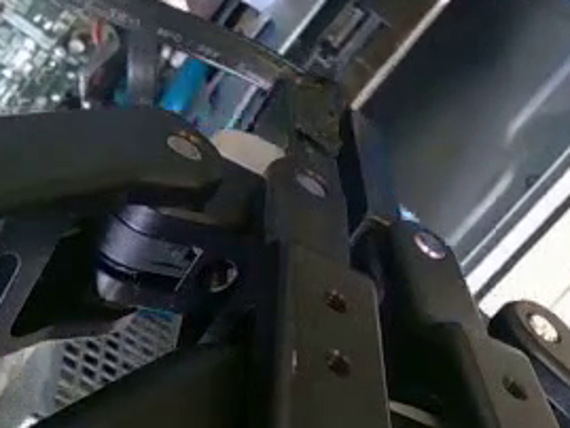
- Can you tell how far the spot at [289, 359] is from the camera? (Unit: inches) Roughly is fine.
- Approx. 3 inches
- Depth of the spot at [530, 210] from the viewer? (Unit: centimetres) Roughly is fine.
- Approx. 20 centimetres
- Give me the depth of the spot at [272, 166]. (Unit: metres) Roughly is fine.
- Approx. 0.12 metres
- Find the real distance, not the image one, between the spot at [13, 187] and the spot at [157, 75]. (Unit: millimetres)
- Approx. 144 millimetres
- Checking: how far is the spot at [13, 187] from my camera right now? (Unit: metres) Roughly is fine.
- Approx. 0.09 metres
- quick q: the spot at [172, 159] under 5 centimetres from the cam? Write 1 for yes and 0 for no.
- 0
